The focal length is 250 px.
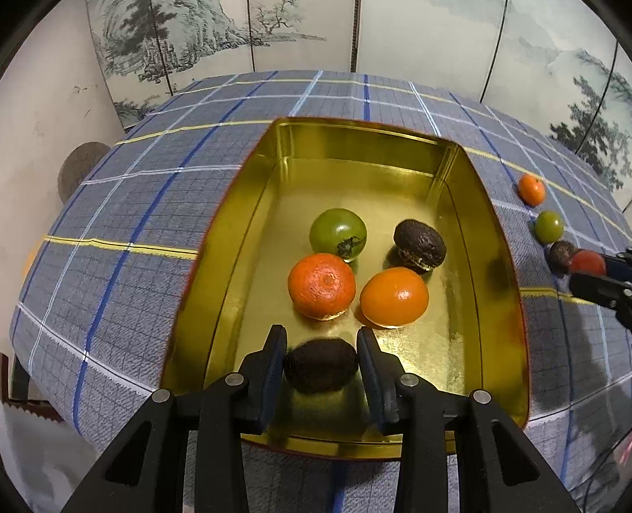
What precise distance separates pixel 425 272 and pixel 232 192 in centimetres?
14.1

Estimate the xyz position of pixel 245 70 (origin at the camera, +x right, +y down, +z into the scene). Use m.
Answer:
(-0.325, -0.855, 0.871)

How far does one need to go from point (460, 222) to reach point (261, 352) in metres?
0.19

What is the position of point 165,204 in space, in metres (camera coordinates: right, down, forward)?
(-0.149, -0.053, 0.210)

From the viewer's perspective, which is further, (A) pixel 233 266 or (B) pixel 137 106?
(B) pixel 137 106

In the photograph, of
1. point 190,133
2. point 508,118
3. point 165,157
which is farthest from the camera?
point 508,118

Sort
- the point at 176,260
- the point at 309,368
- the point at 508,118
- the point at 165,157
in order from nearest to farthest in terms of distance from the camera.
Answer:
the point at 309,368 < the point at 176,260 < the point at 165,157 < the point at 508,118

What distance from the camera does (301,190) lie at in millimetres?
210

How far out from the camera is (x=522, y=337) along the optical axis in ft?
0.30

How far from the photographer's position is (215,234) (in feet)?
0.43

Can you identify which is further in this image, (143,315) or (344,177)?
(344,177)

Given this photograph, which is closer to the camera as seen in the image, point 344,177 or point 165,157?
point 344,177

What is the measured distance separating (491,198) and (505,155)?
0.15m

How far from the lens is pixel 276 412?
11.6 centimetres

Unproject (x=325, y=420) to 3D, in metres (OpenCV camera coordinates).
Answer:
(0.005, 0.089, 0.114)

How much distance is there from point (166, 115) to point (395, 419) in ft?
1.77

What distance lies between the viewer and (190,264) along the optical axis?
17.3 cm

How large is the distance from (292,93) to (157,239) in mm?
337

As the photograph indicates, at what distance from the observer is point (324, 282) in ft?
0.42

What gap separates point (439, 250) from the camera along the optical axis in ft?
0.48

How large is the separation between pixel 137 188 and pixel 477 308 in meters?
0.36

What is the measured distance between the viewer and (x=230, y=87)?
1.351 ft

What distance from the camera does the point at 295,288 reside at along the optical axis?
0.434 feet
